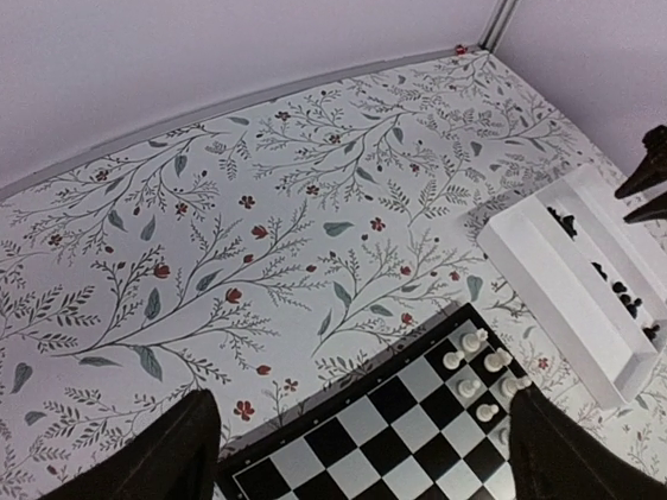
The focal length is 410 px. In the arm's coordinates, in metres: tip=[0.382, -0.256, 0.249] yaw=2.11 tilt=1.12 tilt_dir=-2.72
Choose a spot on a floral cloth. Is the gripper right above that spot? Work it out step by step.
Floral cloth: at (242, 255)
Going straight down, the gripper lands at: (292, 455)
Gap right in the picture: about -0.061 m
Gap up in the picture: about 0.181 m
Picture right, in the arm's axes = (cos(yaw), sin(yaw)) = (cos(2.11), sin(2.11)) = (-0.513, 0.858)
Picture up, in the arm's axes = (-sin(yaw), cos(yaw)) = (-0.858, -0.513)
Move = gap right * picture right + gap up * picture up = -0.061 * (-0.513, 0.858) + 0.181 * (-0.858, -0.513) = (-0.124, -0.145) m
Target = tip + move = (0.382, -0.256) + (-0.124, -0.145) = (0.258, -0.401) m
Length of the move = sqrt((-0.124)^2 + (-0.145)^2) = 0.191 m
Lined up (within 0.02 m)? 0.191 >= 0.02, so no
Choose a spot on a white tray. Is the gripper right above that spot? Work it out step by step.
White tray: at (577, 309)
Going straight down, the gripper lands at: (292, 455)
Gap right in the picture: about 0.322 m
Gap up in the picture: about 0.154 m
Picture right, in the arm's axes = (cos(yaw), sin(yaw)) = (cos(2.11), sin(2.11)) = (-0.513, 0.858)
Picture up, in the arm's axes = (-sin(yaw), cos(yaw)) = (-0.858, -0.513)
Move = gap right * picture right + gap up * picture up = 0.322 * (-0.513, 0.858) + 0.154 * (-0.858, -0.513) = (-0.297, 0.197) m
Target = tip + move = (0.382, -0.256) + (-0.297, 0.197) = (0.085, -0.059) m
Length of the move = sqrt((-0.297)^2 + 0.197^2) = 0.356 m
Lined up (within 0.02 m)? 0.356 >= 0.02, so no
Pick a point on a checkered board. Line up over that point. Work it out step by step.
Checkered board: at (398, 435)
Going straight down, the gripper lands at: (292, 455)
Gap right in the picture: about 0.084 m
Gap up in the picture: about 0.020 m
Picture right, in the arm's axes = (cos(yaw), sin(yaw)) = (cos(2.11), sin(2.11)) = (-0.513, 0.858)
Picture up, in the arm's axes = (-sin(yaw), cos(yaw)) = (-0.858, -0.513)
Move = gap right * picture right + gap up * picture up = 0.084 * (-0.513, 0.858) + 0.020 * (-0.858, -0.513) = (-0.060, 0.062) m
Target = tip + move = (0.382, -0.256) + (-0.060, 0.062) = (0.322, -0.194) m
Length of the move = sqrt((-0.060)^2 + 0.062^2) = 0.086 m
Already lined up (within 0.02 m)? 0.086 >= 0.02, so no
